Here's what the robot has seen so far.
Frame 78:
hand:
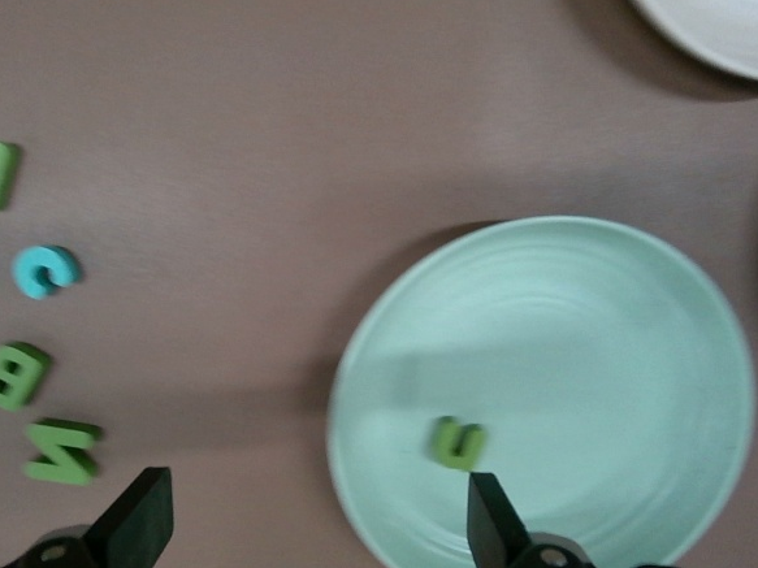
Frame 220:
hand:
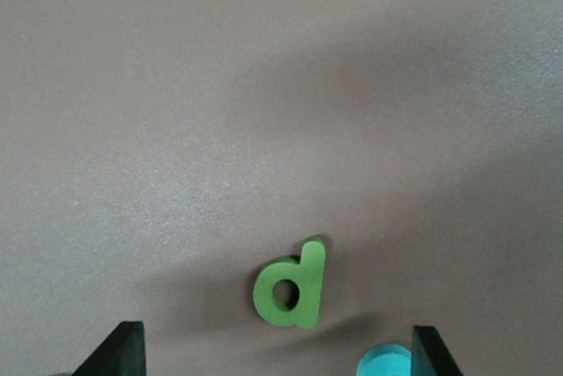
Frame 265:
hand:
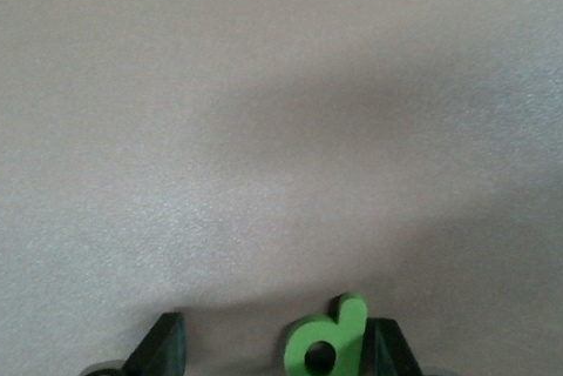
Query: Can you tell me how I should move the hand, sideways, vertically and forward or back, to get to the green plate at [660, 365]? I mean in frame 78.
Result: right: 162 millimeters, up: 25 millimeters, forward: 85 millimeters
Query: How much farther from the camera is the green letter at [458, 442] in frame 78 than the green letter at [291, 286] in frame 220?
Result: 81 millimeters
